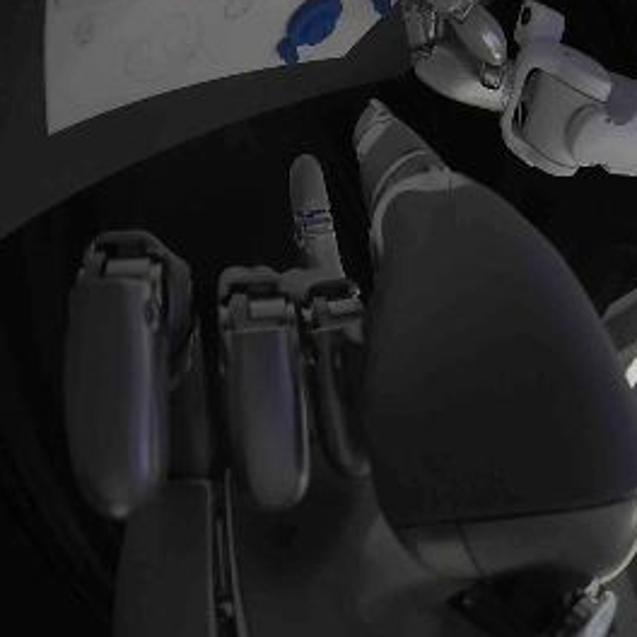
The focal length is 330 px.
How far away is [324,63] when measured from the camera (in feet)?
1.400

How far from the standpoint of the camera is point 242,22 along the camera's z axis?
0.231 m

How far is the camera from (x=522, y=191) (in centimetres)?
90.8

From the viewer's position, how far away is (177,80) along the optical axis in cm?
25.3

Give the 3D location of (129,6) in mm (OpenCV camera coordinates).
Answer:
(-127, -141, 146)

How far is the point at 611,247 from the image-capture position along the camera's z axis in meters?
0.878

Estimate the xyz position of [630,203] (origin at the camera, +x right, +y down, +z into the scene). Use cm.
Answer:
(114.6, -29.0, 79.1)

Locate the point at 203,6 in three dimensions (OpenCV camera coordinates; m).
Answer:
(-0.095, -0.174, 0.186)

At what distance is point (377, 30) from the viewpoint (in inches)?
16.04

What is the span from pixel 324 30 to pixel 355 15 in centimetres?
8.3

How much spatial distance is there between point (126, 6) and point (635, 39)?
1.483 metres

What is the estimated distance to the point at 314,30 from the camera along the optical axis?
0.275m

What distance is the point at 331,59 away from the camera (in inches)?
16.73

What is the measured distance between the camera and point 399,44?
0.524 meters
